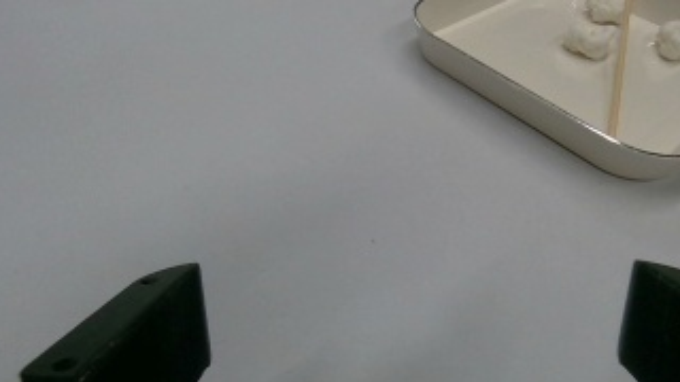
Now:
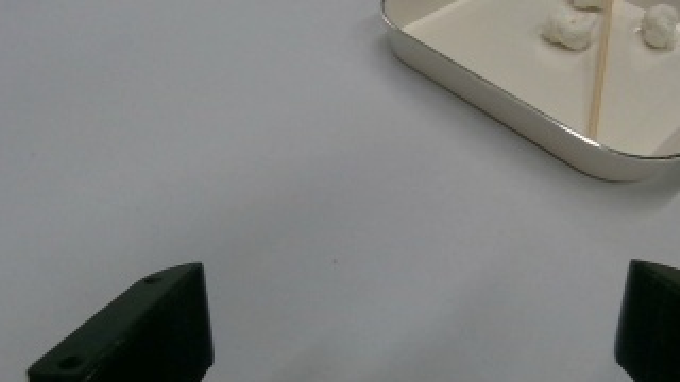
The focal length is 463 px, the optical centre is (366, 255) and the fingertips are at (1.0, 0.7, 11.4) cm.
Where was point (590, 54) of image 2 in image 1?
[608, 64]
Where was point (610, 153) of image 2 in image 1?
[631, 151]
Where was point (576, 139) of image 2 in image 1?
[598, 136]
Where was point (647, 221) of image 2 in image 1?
[662, 219]
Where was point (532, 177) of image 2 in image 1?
[555, 173]
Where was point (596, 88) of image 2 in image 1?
[614, 94]
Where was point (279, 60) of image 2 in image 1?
[314, 60]
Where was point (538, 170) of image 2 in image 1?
[561, 167]
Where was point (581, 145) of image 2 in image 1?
[602, 143]
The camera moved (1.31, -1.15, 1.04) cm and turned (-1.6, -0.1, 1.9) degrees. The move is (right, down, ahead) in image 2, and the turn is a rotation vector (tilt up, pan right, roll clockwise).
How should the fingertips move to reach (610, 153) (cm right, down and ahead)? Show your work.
Match in image 1: (631, 151)
Lens distortion: small
Corrected for the turn = (631, 151) rotated by (1.6, 0.1, -1.9) degrees = (630, 128)
Disparity in y = 128 - 153 = -25 px
Pixels from centre = 128 - 255 = -127 px
Depth = (focal length · move down - pixels from centre · move ahead) / disparity = (463 · (-1.15) - (-127) · 1.04) / (-25) = (-532.45 - (-132.08)) / (-25) = -400.37 / (-25) = 16.0 cm
Right of the camera = (x - centre x) · depth / focal length = (610 - 366) · 16.0 / 463 = 8.4 cm
Down from the camera = (y - centre y) · depth / focal length = (153 - 255) · 16.0 / 463 = -3.5 cm
From the fingertips = (right, down, depth) - fingertips = (8.4, -3.5, 16.0) - (1.0, 0.7, 11.4) = (7.4, -4.2, 4.6) cm
Between the fingers? no
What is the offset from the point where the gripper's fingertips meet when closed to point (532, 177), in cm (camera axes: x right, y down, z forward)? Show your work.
Match in image 1: (555, 173)
Lens distortion: small
Corrected for the turn = (555, 173) rotated by (1.6, 0.1, -1.9) degrees = (554, 153)
Disparity in y = 153 - 177 = -24 px
Pixels from centre = 153 - 255 = -102 px
Depth = (focal length · move down - pixels from centre · move ahead) / disparity = (463 · (-1.15) - (-102) · 1.04) / (-24) = (-532.45 - (-106.08)) / (-24) = -426.37 / (-24) = 17.8 cm
Right of the camera = (x - centre x) · depth / focal length = (532 - 366) · 17.8 / 463 = 6.4 cm
Down from the camera = (y - centre y) · depth / focal length = (177 - 255) · 17.8 / 463 = -3.0 cm
From the fingertips = (right, down, depth) - fingertips = (6.4, -3.0, 17.8) - (1.0, 0.7, 11.4) = (5.4, -3.7, 6.4) cm
Between the fingers? no
